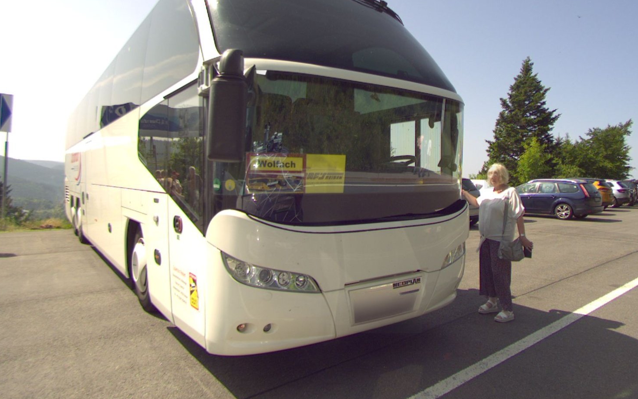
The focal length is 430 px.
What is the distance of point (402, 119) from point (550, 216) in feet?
47.8

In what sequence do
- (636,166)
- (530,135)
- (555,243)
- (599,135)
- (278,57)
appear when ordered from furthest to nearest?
(636,166), (599,135), (530,135), (555,243), (278,57)

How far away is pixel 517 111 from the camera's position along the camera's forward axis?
115 ft

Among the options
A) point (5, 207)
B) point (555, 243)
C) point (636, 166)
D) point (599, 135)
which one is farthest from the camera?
point (636, 166)

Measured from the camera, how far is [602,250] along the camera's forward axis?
9202mm

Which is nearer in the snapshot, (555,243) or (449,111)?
(449,111)

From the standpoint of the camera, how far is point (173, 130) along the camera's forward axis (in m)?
4.19

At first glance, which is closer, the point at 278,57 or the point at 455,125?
the point at 278,57

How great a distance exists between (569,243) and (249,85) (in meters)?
10.2

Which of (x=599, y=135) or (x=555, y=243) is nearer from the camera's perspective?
(x=555, y=243)

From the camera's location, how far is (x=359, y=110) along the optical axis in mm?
5243

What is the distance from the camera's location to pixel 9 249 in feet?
30.0

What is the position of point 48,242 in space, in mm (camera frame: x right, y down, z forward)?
(-6251, 944, 10153)

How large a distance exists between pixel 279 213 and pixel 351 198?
0.57 metres

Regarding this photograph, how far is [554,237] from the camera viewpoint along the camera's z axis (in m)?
11.2

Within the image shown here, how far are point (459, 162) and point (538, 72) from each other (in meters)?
36.1

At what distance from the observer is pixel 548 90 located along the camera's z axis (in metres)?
35.0

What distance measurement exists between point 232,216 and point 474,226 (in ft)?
7.62

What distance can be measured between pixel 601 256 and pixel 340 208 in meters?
7.72

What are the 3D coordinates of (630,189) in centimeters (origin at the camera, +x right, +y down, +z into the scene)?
(1742, -51, 2397)

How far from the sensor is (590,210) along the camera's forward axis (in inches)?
624

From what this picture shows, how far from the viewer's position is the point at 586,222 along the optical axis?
590 inches

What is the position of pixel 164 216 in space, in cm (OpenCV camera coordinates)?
(-141, 15, 398)
